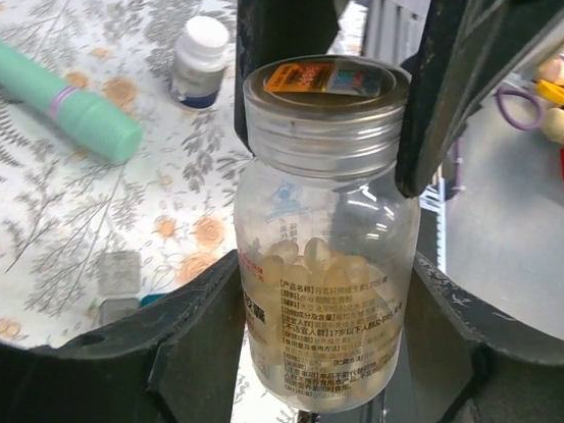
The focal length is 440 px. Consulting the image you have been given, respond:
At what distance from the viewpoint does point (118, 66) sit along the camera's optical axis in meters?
0.467

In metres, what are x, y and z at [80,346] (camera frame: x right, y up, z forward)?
(-0.031, -0.021, 0.072)

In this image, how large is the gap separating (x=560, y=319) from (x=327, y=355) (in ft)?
1.687

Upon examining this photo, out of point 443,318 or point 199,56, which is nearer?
point 443,318

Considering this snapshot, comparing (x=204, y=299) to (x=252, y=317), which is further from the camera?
(x=252, y=317)

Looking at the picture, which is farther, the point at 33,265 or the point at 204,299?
the point at 33,265

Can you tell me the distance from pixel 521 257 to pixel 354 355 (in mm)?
499

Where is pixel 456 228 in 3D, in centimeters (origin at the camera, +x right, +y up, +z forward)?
(21.2, -2.1, 51.3)

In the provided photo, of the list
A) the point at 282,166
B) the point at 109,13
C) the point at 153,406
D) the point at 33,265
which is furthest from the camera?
the point at 109,13

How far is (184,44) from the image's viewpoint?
40.7cm

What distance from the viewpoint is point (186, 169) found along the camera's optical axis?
0.437 m

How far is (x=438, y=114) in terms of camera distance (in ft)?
0.295

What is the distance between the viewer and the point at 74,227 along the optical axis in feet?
1.247

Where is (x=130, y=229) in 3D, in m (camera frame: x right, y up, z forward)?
(-0.129, -0.016, 0.393)

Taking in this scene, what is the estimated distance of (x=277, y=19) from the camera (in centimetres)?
10.8

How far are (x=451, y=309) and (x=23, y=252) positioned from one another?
35.7 cm

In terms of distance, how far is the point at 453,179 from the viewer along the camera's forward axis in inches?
21.42

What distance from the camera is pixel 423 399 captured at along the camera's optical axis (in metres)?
0.109

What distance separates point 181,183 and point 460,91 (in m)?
0.357

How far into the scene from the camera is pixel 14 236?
1.191ft

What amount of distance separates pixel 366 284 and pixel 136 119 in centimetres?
39.0

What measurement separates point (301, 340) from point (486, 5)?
90mm

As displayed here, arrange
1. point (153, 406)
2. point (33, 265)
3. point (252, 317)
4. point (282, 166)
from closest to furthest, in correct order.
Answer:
point (153, 406)
point (282, 166)
point (252, 317)
point (33, 265)
